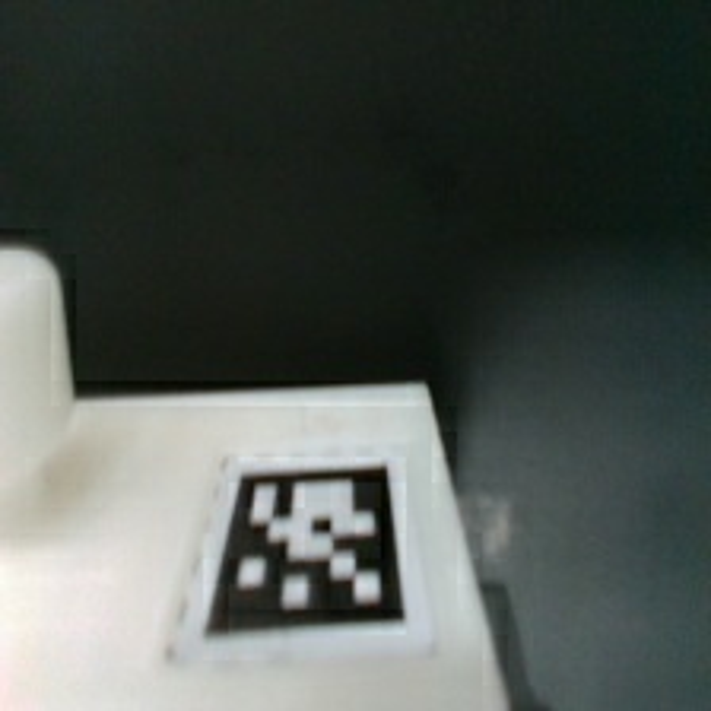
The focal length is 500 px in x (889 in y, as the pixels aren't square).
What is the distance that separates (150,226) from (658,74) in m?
0.087

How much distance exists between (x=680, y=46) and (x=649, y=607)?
60mm

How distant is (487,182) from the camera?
86 mm

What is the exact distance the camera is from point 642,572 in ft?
0.326

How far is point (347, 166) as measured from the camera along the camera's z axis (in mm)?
86

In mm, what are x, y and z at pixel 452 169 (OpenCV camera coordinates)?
(16, -17, 86)

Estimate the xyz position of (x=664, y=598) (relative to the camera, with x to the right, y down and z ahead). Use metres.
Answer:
(0.061, 0.028, 0.100)

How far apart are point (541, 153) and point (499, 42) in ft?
0.042

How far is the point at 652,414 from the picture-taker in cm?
9.3

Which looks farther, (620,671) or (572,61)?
(620,671)

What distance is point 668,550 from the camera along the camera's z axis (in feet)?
0.323

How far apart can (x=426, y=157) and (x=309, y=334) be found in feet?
0.091

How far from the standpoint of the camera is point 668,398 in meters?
0.093

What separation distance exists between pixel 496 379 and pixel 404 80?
0.114 feet

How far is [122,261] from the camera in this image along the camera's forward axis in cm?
9.1

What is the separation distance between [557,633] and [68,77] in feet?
0.355

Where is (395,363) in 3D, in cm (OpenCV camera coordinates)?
(0.6, 0.1, 9.3)

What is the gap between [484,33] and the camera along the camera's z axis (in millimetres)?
82

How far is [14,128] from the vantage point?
87 millimetres
